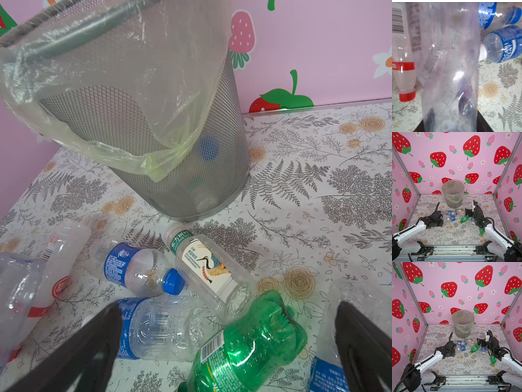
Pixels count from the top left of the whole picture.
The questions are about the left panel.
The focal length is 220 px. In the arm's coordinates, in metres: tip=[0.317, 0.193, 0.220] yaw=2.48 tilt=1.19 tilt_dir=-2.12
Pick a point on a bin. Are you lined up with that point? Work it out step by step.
Bin: pixel (157, 136)
Where the gripper would land if lowered straight down: (270, 355)
Error right in the picture: about -0.070 m
Error up in the picture: about 0.152 m
Picture right, in the arm's axes = (cos(yaw), sin(yaw)) = (cos(2.48), sin(2.48)) = (-0.789, 0.614)
Picture up, in the arm's axes = (-sin(yaw), cos(yaw)) = (-0.614, -0.789)
Move = error right * picture right + error up * picture up = -0.070 * (-0.789, 0.614) + 0.152 * (-0.614, -0.789) = (-0.038, -0.163) m
Goal = tip + move = (0.317, 0.193) + (-0.038, -0.163) = (0.279, 0.030) m
Length of the move = sqrt((-0.038)^2 + (-0.163)^2) = 0.167 m
Lined up (within 0.02 m)? 0.167 >= 0.02, so no
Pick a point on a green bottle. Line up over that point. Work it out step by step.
Green bottle: pixel (245, 343)
Where the gripper would land if lowered straight down: (270, 355)
Error right in the picture: about -0.023 m
Error up in the picture: about 0.010 m
Picture right, in the arm's axes = (cos(yaw), sin(yaw)) = (cos(2.48), sin(2.48)) = (-0.789, 0.614)
Picture up, in the arm's axes = (-sin(yaw), cos(yaw)) = (-0.614, -0.789)
Move = error right * picture right + error up * picture up = -0.023 * (-0.789, 0.614) + 0.010 * (-0.614, -0.789) = (0.012, -0.022) m
Goal = tip + move = (0.317, 0.193) + (0.012, -0.022) = (0.329, 0.171) m
Length of the move = sqrt(0.012^2 + (-0.022)^2) = 0.025 m
Already lined up (within 0.02 m)? 0.025 >= 0.02, so no
